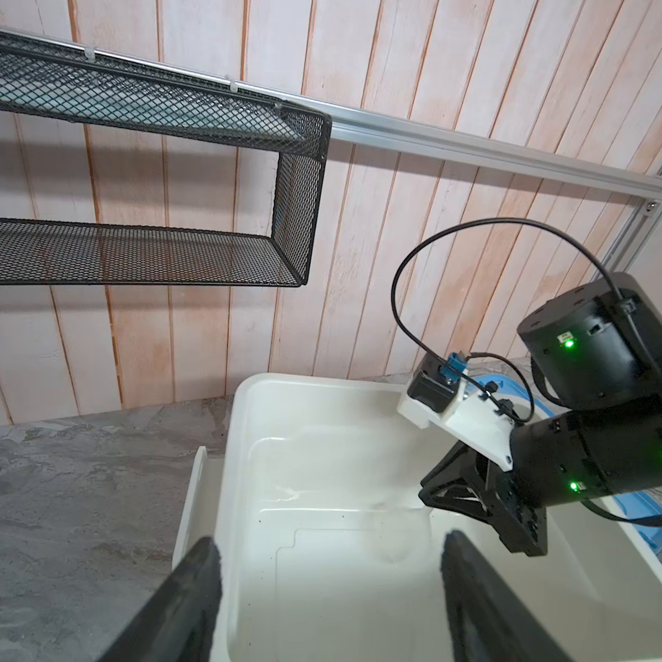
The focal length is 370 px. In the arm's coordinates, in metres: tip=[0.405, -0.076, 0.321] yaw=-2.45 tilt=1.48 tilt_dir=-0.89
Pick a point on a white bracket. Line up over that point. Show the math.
White bracket: at (470, 415)
Where the gripper would land: below the picture
Gap right in the picture: about 0.124 m
Gap up in the picture: about 0.156 m
Picture right, in the arm's axes = (cos(yaw), sin(yaw)) = (cos(-2.45), sin(-2.45)) = (-0.770, -0.638)
Picture up, in the arm's axes = (-sin(yaw), cos(yaw)) = (0.638, -0.770)
Move = gap right * picture right + gap up * picture up = 0.124 * (-0.770, -0.638) + 0.156 * (0.638, -0.770) = (0.004, -0.199) m
New position = tip + move = (0.405, -0.076) + (0.004, -0.199) = (0.409, -0.275) m
Distance to move = sqrt(0.004^2 + (-0.199)^2) = 0.199 m
Lined up to begin with (within 0.02 m)? 0.199 >= 0.02, so no
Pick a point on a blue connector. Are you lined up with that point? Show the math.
Blue connector: at (455, 363)
Where the gripper would land: below the picture
Gap right in the picture: about 0.105 m
Gap up in the picture: about 0.173 m
Picture right, in the arm's axes = (cos(yaw), sin(yaw)) = (cos(-2.45), sin(-2.45)) = (-0.770, -0.638)
Picture up, in the arm's axes = (-sin(yaw), cos(yaw)) = (0.638, -0.770)
Move = gap right * picture right + gap up * picture up = 0.105 * (-0.770, -0.638) + 0.173 * (0.638, -0.770) = (0.030, -0.200) m
New position = tip + move = (0.405, -0.076) + (0.030, -0.200) = (0.435, -0.276) m
Distance to move = sqrt(0.030^2 + (-0.200)^2) = 0.202 m
Lined up (within 0.02 m)? 0.202 >= 0.02, so no
